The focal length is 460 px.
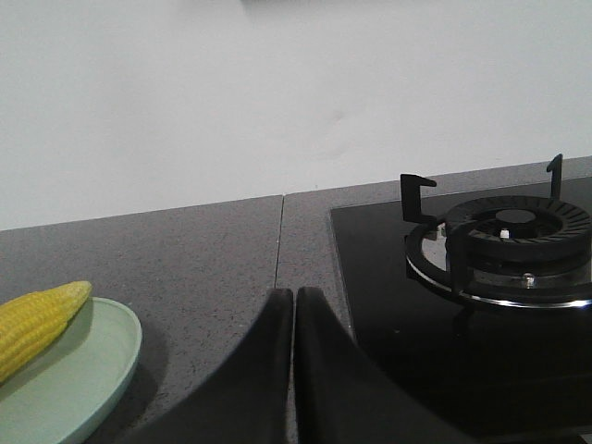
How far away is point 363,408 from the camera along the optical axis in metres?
0.068

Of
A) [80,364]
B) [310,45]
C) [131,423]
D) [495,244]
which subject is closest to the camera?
[131,423]

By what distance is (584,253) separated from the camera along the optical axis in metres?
0.332

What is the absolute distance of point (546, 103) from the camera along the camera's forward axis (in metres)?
0.611

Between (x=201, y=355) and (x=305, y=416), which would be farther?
(x=201, y=355)

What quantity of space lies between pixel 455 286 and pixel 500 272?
1.60 inches

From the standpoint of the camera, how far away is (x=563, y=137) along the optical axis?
62.9cm

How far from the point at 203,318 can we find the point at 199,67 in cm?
35.7

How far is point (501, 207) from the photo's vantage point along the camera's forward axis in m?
0.387

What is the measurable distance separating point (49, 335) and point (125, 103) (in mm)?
360

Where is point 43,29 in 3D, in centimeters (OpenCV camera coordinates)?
(-30.9, -21.7, 57.0)

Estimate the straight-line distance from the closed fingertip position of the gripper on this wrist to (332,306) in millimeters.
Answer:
227

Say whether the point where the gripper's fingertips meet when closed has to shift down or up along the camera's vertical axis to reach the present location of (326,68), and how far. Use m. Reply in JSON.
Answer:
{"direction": "up", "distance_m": 0.205}

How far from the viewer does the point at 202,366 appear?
300 mm

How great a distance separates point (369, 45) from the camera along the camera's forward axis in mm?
582

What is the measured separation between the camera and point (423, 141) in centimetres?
62.8

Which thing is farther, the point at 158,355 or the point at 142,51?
the point at 142,51

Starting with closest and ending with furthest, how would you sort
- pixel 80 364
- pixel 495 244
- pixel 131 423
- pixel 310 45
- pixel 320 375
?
pixel 320 375, pixel 131 423, pixel 80 364, pixel 495 244, pixel 310 45

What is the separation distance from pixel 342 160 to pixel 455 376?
16.28 inches

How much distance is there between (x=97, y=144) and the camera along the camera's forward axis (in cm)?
62.5

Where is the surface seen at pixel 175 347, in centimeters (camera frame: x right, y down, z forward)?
(-8.4, 10.0, 32.3)

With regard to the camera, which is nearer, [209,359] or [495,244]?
[209,359]

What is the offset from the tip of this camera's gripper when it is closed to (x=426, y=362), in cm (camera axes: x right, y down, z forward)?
(7.6, 6.1, 14.6)

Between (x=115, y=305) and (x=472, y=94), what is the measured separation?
502mm

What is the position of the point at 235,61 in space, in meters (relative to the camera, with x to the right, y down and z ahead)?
(-0.076, -0.183, 0.587)

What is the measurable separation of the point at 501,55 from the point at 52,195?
632 millimetres

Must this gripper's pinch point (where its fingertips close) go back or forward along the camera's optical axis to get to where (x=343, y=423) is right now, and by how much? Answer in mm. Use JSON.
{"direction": "back", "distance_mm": 57}
